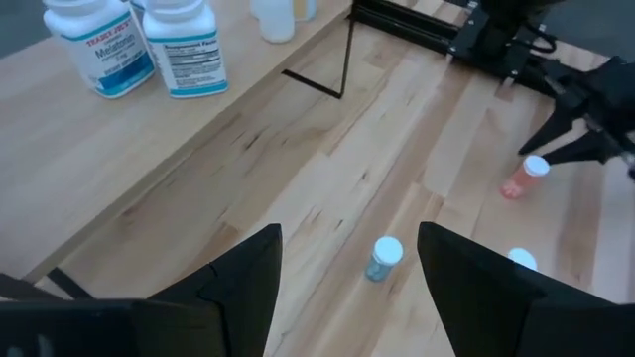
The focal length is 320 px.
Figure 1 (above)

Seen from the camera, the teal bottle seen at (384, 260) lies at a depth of 0.293 metres.
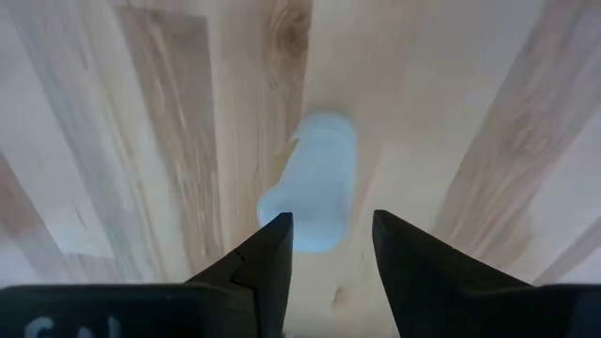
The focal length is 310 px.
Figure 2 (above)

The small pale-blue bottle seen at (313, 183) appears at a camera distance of 0.116 metres.
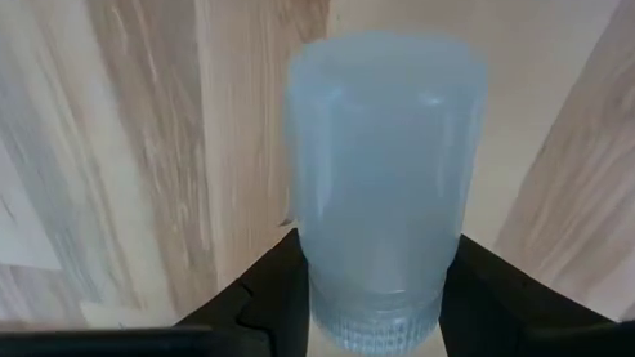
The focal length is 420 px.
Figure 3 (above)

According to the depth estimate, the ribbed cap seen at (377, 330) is 0.094 metres from the camera.
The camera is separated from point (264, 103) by 0.159 metres.
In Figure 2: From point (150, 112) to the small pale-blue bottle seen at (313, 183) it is 0.100 metres.
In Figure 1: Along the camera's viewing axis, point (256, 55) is 0.308 metres out.
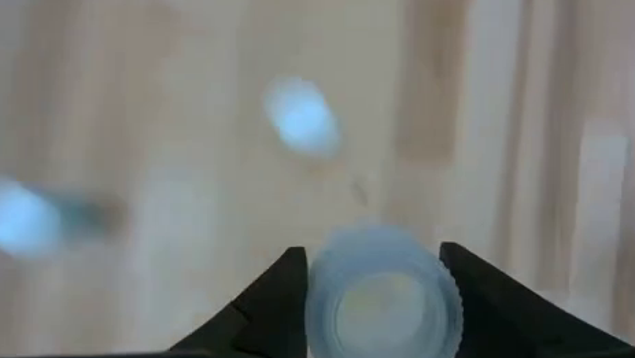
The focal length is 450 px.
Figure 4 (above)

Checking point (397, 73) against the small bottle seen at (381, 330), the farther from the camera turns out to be point (397, 73).
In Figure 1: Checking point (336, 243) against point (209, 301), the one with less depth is point (209, 301).
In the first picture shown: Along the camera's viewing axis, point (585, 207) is 0.415 metres out.
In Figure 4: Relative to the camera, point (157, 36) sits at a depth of 0.256 metres.
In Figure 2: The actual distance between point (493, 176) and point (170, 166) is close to 0.184 metres.
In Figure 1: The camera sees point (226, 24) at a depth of 0.334 metres.
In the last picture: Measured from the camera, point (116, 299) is 0.241 metres away.
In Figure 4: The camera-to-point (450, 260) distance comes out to 0.095 metres.
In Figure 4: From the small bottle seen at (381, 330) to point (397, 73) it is 0.215 metres.
